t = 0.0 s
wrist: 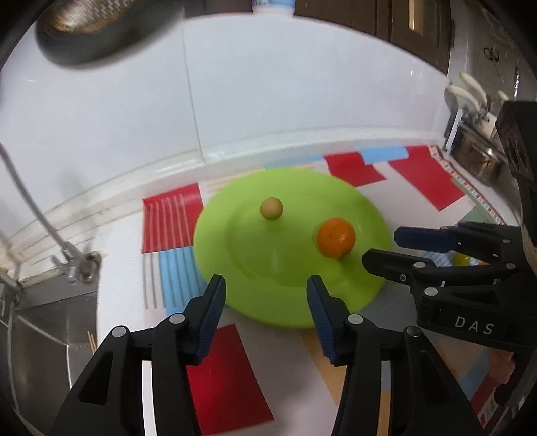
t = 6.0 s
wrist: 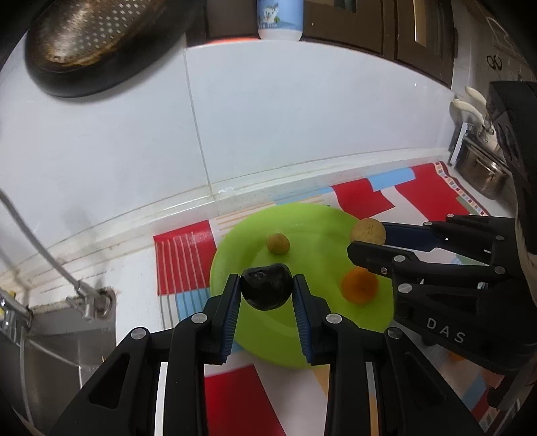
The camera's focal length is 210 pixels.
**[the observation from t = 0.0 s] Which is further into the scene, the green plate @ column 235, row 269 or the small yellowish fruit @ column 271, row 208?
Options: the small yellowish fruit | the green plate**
the small yellowish fruit

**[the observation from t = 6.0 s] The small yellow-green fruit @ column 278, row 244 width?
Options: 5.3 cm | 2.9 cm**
2.9 cm

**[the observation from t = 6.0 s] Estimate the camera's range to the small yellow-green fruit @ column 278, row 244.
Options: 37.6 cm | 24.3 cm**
24.3 cm

